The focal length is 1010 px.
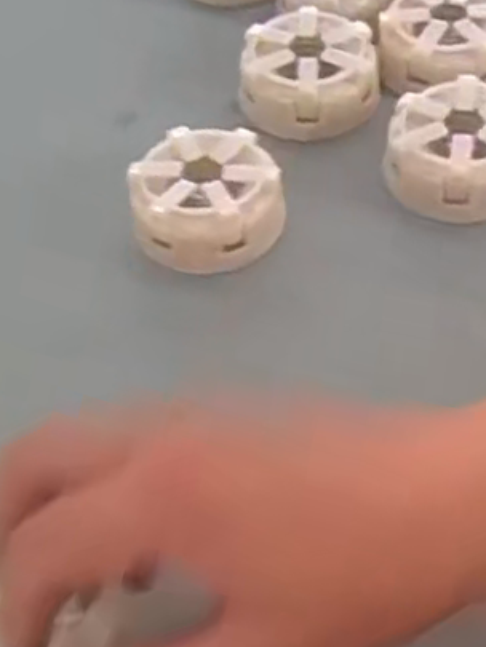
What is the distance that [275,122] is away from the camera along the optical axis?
451 mm

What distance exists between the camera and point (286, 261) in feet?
1.328

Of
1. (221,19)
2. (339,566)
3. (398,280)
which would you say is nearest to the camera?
(339,566)

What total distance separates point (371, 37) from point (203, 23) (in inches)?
3.64

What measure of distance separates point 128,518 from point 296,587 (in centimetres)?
4.5

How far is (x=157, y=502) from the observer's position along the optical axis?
0.815 feet

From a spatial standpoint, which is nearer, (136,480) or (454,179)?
(136,480)

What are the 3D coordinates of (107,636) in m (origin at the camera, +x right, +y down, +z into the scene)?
(-0.035, 0.082, 0.258)

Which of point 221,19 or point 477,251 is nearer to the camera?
point 477,251

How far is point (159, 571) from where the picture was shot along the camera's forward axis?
249 millimetres

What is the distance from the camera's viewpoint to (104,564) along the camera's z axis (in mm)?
250

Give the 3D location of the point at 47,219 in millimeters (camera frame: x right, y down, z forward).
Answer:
(-93, -49, 483)

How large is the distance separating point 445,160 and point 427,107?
28 millimetres

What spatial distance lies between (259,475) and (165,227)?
173mm

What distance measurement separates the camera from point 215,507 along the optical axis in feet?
0.809

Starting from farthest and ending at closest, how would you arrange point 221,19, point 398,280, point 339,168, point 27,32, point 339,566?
point 27,32, point 221,19, point 339,168, point 398,280, point 339,566

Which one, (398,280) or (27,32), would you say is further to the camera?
(27,32)

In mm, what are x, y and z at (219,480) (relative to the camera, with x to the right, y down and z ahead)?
(-6, 39, 247)

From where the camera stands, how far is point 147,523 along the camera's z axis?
24.8cm

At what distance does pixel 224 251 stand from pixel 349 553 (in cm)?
18.3

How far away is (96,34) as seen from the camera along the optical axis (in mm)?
544

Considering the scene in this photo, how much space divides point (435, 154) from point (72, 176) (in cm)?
16.7

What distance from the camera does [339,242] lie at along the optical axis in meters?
0.414
